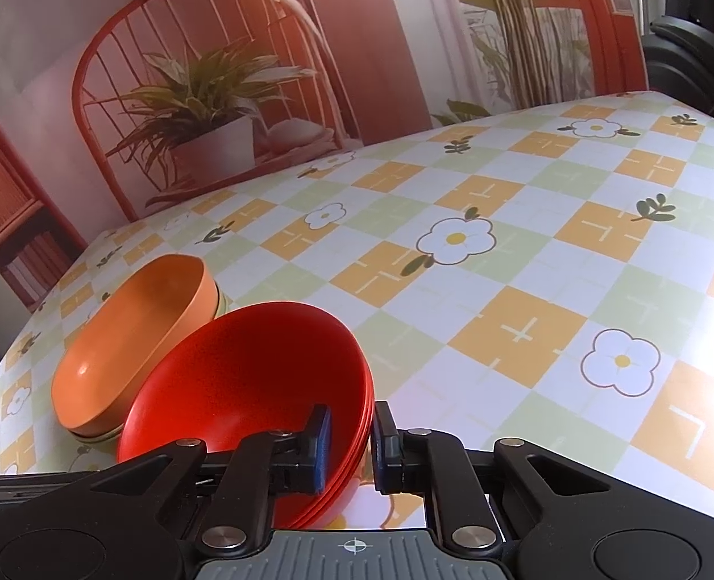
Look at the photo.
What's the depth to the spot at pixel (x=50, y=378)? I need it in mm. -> I'd estimate 340mm.
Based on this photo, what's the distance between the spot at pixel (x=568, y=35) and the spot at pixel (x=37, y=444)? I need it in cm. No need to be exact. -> Roughly 83cm in a straight line.
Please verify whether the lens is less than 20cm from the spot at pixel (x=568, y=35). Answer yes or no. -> no
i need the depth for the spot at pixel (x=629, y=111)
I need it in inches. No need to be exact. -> 15in.
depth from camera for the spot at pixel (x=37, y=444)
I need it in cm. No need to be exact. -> Approximately 27cm.
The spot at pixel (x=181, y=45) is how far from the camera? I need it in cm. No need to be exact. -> Estimated at 50cm.
